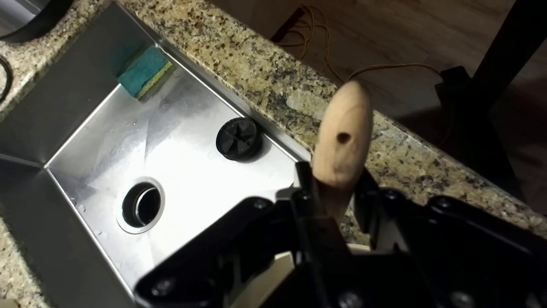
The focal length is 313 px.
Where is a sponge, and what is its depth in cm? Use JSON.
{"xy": [145, 70], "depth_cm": 68.4}
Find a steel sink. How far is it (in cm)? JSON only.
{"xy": [183, 188], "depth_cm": 60.7}
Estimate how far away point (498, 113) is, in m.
1.12
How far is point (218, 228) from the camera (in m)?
0.11
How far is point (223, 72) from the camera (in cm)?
45.7
